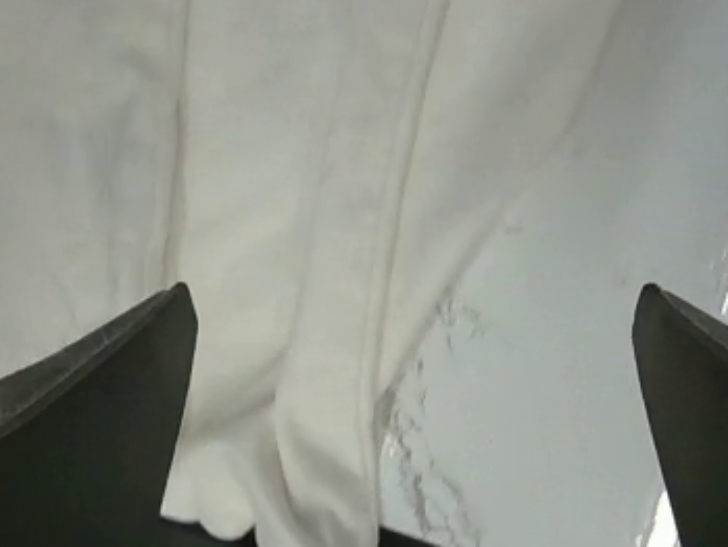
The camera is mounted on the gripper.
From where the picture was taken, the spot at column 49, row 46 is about 0.284 m away.
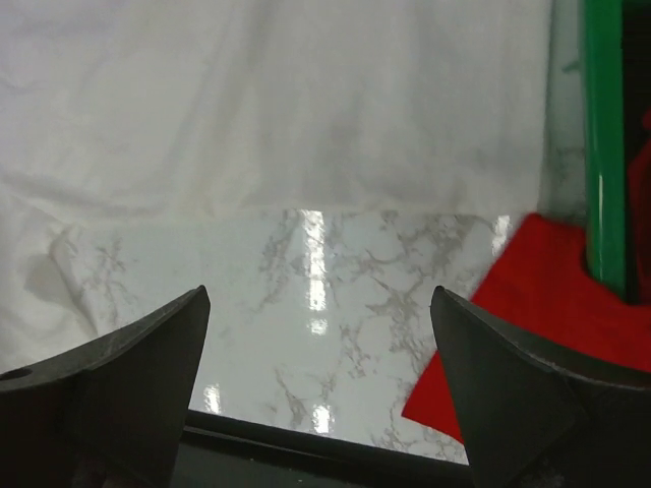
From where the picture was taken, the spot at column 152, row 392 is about 0.101 m away.
